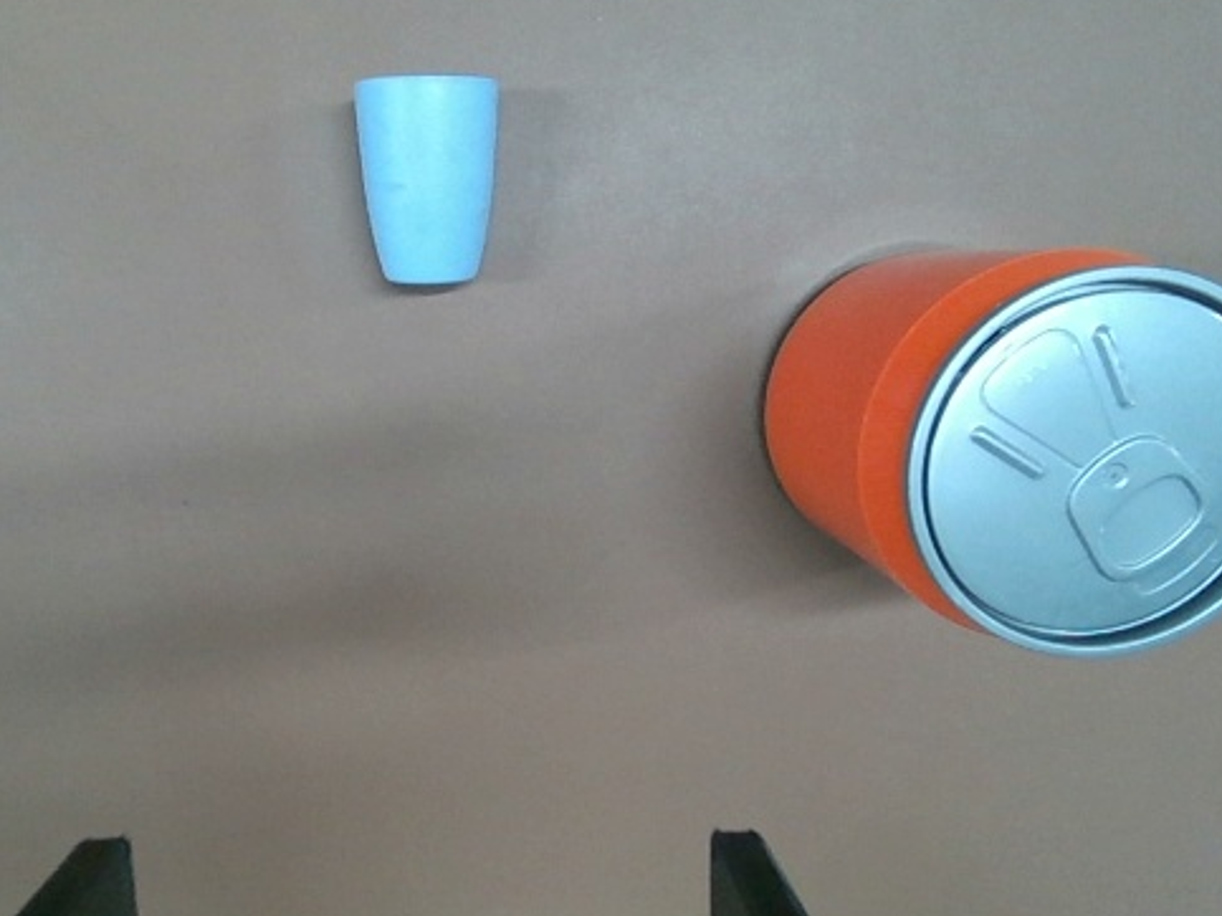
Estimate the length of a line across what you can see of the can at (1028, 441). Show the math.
Actual size ≈ 16.6 cm
Edges: (1028, 251), (1028, 646)
Size in the image = 646 − 251 = 395 px
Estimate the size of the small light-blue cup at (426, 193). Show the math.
Actual size ≈ 10.7 cm
Edges: (426, 77), (426, 284)
Size in the image = 284 − 77 = 207 px
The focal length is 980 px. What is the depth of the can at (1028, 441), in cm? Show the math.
Distance = focal length × actual size / size in the image = 980 × 16.6 / 395 = 41.2 cm
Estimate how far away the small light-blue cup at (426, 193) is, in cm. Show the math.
Distance = focal length × actual size / size in the image = 980 × 10.7 / 207 = 50.7 cm
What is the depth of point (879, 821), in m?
0.650
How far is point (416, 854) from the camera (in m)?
0.662
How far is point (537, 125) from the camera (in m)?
0.558
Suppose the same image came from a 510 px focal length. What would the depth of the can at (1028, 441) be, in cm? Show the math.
Distance = focal length × actual size / size in the image = 510 × 16.6 / 395 = 21.4 cm
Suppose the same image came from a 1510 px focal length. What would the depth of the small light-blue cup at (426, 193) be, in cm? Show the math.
Distance = focal length × actual size / size in the image = 1510 × 10.7 / 207 = 78.1 cm
